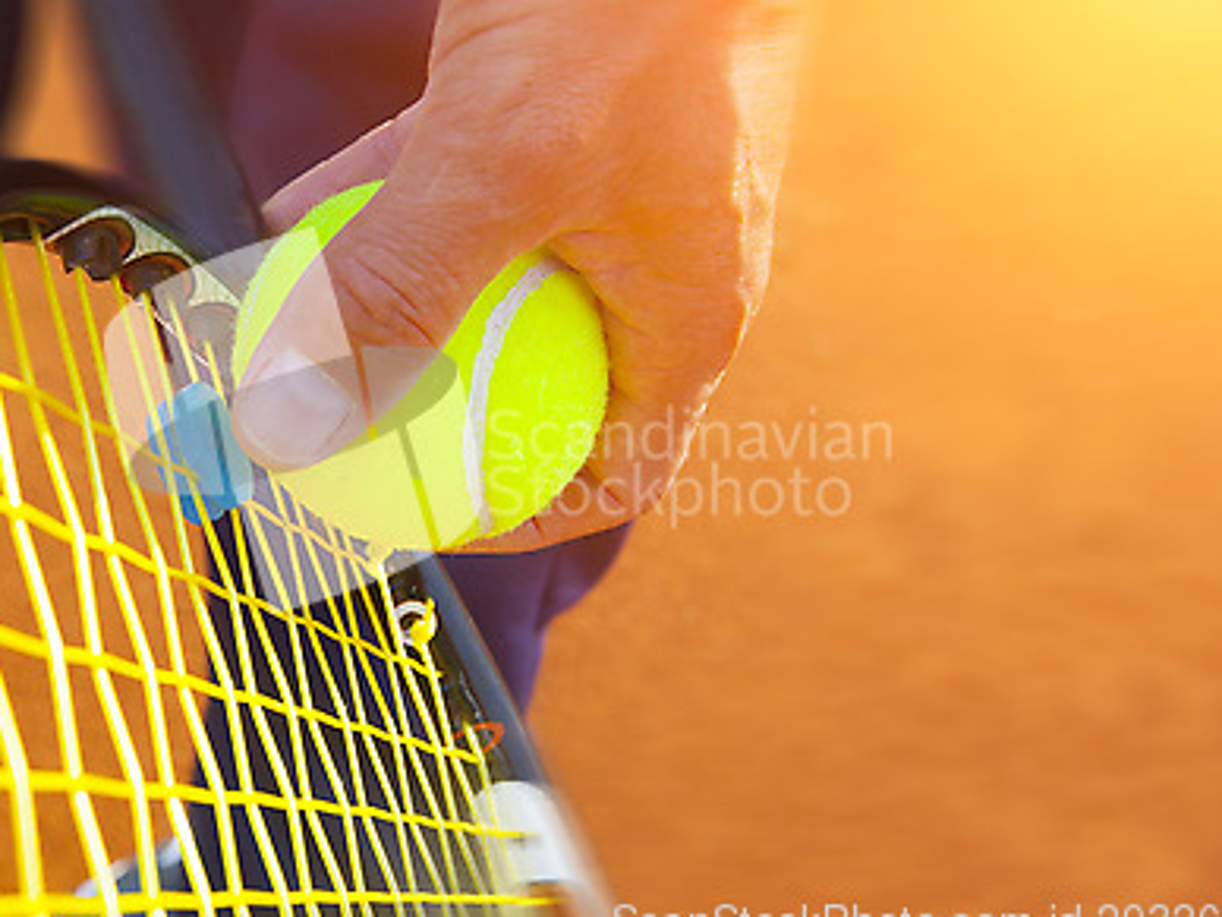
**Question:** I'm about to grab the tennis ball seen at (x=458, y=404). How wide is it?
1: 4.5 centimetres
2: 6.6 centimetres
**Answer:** 2

